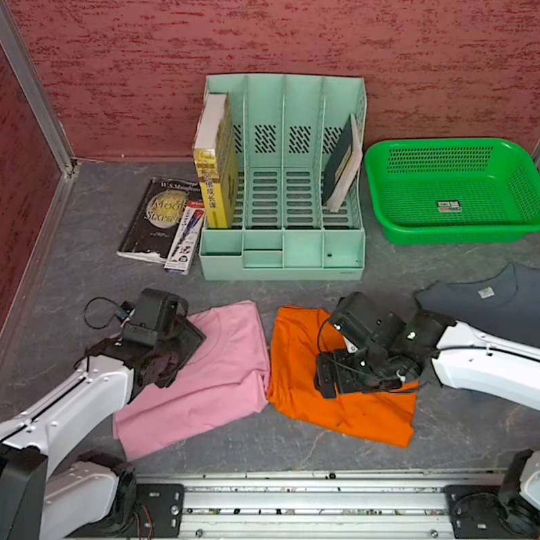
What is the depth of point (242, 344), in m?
0.911
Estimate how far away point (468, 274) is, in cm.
103.2
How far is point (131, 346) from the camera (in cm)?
66.0
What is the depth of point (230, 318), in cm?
95.1
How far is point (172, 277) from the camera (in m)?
1.020
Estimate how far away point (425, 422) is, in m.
0.846
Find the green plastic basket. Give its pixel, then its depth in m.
(423, 192), 1.171 m
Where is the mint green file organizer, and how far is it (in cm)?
(300, 170), 120.5 cm
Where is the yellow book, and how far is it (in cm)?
(218, 167), 91.0 cm
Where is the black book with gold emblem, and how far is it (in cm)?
(150, 233), 106.8 cm
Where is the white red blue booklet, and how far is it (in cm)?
(186, 235), 104.8 cm
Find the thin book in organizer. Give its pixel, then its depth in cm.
(344, 168), 102.9 cm
